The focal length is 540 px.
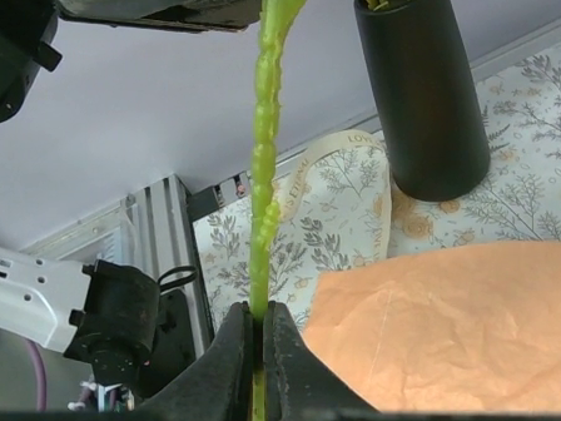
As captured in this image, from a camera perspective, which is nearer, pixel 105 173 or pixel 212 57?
pixel 212 57

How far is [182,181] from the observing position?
0.773m

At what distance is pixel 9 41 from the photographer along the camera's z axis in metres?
0.231

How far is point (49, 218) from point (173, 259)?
23.9 cm

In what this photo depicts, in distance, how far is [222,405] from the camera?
76 mm

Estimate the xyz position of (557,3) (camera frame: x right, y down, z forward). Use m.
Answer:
(0.351, -0.261, 0.711)

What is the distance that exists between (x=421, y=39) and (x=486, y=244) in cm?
17.9

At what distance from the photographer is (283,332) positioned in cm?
11.3

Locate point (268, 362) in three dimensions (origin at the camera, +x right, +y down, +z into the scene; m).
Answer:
(-0.002, 0.028, 0.096)

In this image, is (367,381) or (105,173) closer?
(367,381)

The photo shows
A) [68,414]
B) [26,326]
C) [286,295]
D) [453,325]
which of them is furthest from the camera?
[286,295]

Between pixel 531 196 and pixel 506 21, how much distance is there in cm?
29.9

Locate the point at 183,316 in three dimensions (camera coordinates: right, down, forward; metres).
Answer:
(-0.105, 0.115, 0.576)

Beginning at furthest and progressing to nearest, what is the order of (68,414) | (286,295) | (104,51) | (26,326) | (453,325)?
(104,51), (286,295), (453,325), (26,326), (68,414)

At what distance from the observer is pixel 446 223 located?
1.764ft

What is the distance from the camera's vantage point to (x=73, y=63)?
0.627 m

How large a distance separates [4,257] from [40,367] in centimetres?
25.9

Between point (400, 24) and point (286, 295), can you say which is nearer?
point (400, 24)

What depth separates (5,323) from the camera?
0.410m

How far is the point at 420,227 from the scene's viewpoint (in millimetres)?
546

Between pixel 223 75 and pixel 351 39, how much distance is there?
0.165 metres

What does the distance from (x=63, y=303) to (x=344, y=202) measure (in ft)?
1.044

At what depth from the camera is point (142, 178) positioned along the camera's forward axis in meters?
0.760
